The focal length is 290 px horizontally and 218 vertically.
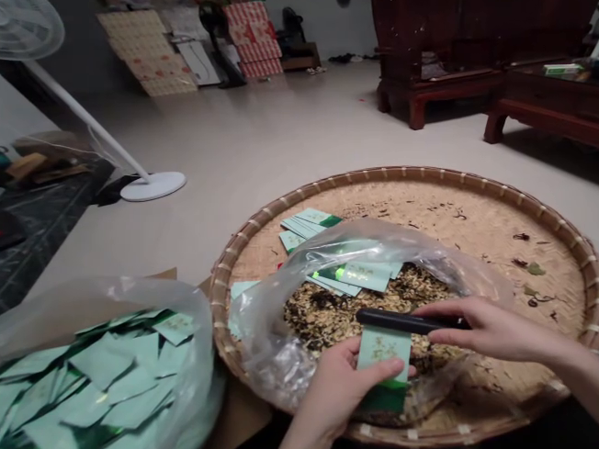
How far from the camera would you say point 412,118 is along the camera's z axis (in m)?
1.809

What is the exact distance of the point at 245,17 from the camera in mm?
3867

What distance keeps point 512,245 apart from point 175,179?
1920 millimetres

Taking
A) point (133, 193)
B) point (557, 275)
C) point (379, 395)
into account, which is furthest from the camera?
point (133, 193)

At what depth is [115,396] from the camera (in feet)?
1.612

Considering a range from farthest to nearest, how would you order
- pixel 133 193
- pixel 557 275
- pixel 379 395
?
pixel 133 193
pixel 557 275
pixel 379 395

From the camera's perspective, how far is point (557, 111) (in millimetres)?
1080

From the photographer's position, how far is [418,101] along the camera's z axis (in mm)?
1671

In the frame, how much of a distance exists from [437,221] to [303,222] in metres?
0.322

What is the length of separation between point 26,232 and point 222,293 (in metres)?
1.571

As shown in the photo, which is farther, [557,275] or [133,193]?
[133,193]

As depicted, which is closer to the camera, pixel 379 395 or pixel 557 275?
pixel 379 395

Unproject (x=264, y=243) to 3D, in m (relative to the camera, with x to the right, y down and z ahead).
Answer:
(-0.074, 0.057, 0.728)

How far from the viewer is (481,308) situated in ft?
0.880

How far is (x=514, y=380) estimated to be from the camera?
35.5cm

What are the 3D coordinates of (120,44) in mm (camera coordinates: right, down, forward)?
(-2116, -2907, 3717)

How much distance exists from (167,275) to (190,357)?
47.6 centimetres

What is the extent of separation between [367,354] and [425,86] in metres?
1.993

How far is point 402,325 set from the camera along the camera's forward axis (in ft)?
1.055

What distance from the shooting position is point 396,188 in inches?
29.02

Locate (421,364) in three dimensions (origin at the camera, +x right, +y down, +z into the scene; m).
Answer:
(0.165, 0.244, 0.382)

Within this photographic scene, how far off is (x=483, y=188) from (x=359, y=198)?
315 mm
